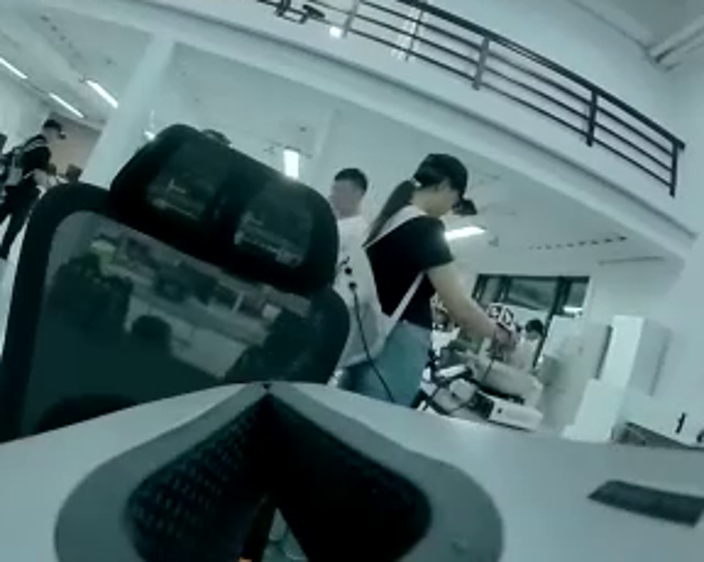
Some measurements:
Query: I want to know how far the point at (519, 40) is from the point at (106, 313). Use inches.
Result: 165.6
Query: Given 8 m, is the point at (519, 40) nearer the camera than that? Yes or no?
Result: yes
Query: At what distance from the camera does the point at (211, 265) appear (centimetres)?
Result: 52.4
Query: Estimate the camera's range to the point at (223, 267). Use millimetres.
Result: 535
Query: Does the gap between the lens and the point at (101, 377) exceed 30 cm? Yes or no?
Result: yes
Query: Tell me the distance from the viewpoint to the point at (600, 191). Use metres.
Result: 3.117
